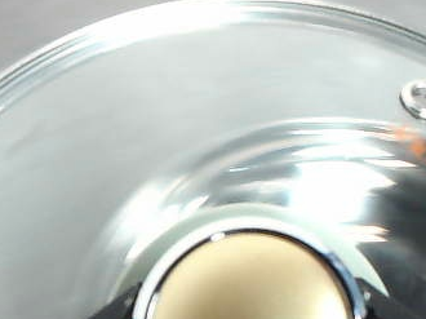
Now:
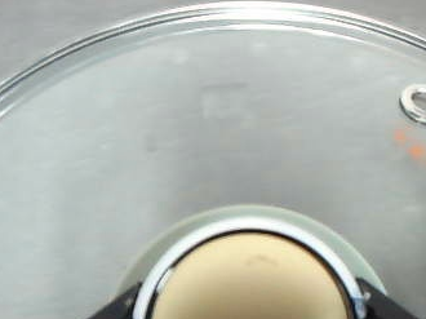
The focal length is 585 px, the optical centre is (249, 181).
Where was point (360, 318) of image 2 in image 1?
on the gripper
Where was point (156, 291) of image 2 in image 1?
moved
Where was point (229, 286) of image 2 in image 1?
moved
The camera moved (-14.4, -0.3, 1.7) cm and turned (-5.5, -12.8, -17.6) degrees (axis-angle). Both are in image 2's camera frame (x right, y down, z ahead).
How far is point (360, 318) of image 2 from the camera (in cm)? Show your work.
In image 1: it moves with the camera, so can't triangulate
Estimated depth ≈ 11.3 cm
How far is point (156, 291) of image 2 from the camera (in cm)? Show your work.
In image 1: it moved, so can't triangulate
Estimated depth ≈ 11.1 cm
